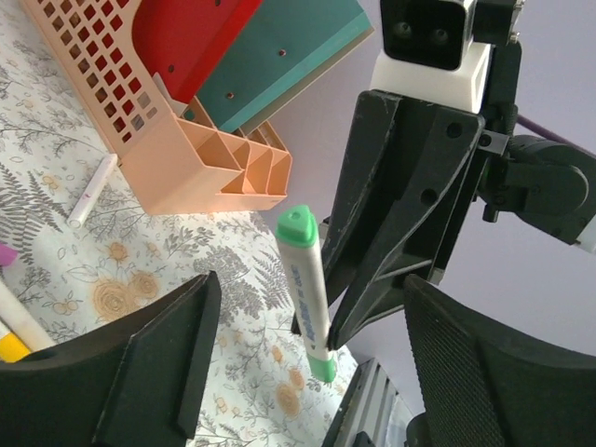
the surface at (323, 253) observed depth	18.1 centimetres.
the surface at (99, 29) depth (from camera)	44.9 centimetres.
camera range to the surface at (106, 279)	34.2 centimetres.
